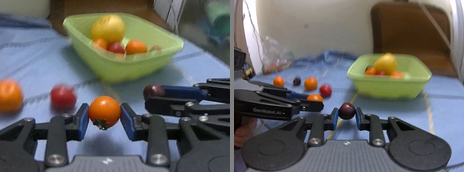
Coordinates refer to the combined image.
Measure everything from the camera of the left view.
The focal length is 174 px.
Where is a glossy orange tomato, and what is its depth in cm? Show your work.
Pixel: (104, 112)
Opposite edges: (93, 100), (115, 123)
Span in pixels = sqrt((115 - 93)^2 + (123 - 100)^2) = 32 px
Actual span ≈ 2.6 cm
Depth = focal length * actual span / span in pixels = 174 * 2.6 / 32 = 14.1 cm
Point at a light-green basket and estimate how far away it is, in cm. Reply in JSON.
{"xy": [126, 68], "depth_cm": 22.9}
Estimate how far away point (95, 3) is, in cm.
47.6
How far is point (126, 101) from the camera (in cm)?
22.8
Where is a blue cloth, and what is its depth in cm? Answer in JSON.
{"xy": [28, 58], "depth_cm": 27.2}
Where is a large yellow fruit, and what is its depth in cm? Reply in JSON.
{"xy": [108, 27], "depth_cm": 29.4}
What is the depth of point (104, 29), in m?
0.294
